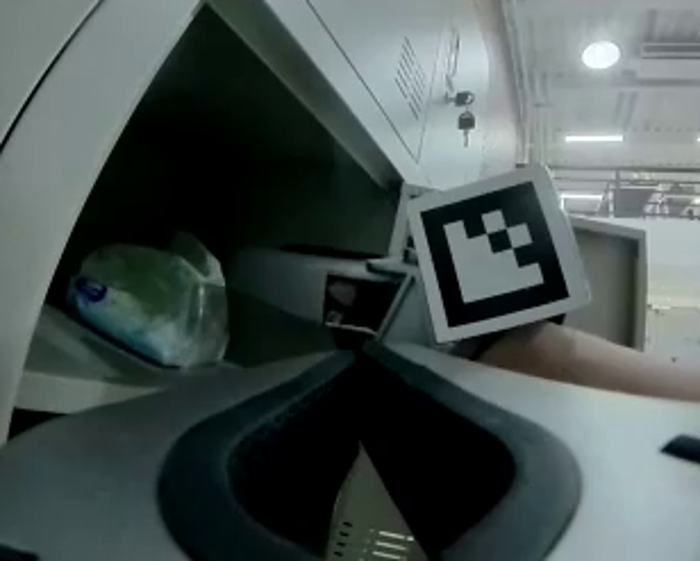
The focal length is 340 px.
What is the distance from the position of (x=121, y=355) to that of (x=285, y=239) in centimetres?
20.4

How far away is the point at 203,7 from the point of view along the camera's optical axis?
134 mm

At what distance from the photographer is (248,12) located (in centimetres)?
14.1

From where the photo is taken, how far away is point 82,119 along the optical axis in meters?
0.090

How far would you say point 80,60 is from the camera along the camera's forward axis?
8.2cm

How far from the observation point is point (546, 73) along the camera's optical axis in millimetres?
4183

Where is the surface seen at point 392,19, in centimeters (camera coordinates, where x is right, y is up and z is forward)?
(3.9, 23.6, 25.1)

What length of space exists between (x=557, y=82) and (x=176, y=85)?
5.824m

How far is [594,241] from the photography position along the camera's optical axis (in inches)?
12.09

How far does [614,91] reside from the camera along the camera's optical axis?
378.1cm

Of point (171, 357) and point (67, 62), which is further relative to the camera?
point (171, 357)

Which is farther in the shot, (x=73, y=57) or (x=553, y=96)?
(x=553, y=96)

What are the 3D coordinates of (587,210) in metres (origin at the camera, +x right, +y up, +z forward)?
(3.696, 0.916, 4.631)

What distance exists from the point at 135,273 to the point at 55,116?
21.9 cm

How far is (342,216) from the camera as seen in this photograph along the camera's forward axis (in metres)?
0.350

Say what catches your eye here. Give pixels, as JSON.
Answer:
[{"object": "bare forearm", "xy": [696, 375]}]

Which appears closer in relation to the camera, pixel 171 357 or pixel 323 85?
pixel 323 85

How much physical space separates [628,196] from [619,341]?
5.883m
